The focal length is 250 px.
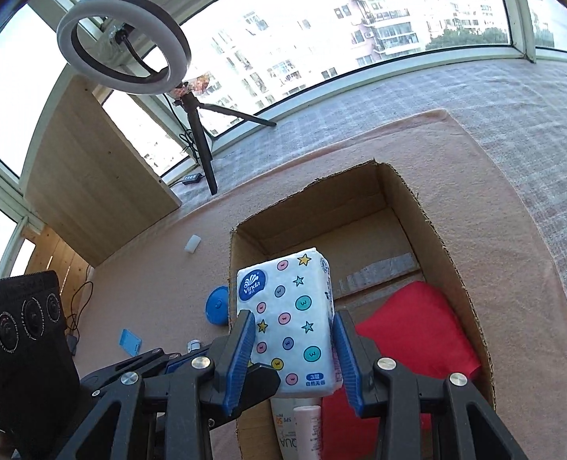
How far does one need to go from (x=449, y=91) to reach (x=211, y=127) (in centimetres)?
52.3

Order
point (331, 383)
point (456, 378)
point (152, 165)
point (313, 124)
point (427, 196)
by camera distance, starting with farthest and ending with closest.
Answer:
point (152, 165) → point (313, 124) → point (427, 196) → point (331, 383) → point (456, 378)

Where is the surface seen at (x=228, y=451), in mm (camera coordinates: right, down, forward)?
(-63, 234, 177)

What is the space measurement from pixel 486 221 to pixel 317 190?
0.578 ft

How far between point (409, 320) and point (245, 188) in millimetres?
333

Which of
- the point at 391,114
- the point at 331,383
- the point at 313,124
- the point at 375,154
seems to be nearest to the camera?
the point at 331,383

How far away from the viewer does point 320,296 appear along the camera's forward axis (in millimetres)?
115

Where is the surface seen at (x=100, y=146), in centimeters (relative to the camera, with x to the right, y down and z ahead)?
(-39.7, -19.3, 40.3)

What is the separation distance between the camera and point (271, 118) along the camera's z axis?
1.641 feet

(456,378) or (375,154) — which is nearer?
(456,378)

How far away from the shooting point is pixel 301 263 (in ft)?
0.415

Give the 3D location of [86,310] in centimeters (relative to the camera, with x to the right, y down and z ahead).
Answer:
(-66.9, 24.6, 59.1)

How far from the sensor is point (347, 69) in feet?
1.436

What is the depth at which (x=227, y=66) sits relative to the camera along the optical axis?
0.437 meters

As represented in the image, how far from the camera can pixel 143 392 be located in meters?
0.059

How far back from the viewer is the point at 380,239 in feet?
0.745

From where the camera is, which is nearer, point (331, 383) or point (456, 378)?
point (456, 378)

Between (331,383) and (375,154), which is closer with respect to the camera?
(331,383)

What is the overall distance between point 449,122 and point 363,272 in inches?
10.11

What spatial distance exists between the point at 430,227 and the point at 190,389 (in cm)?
16.7

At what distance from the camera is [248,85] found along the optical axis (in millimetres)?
476

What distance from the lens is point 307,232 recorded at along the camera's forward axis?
26.6 centimetres

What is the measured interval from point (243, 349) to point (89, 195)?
65.2cm
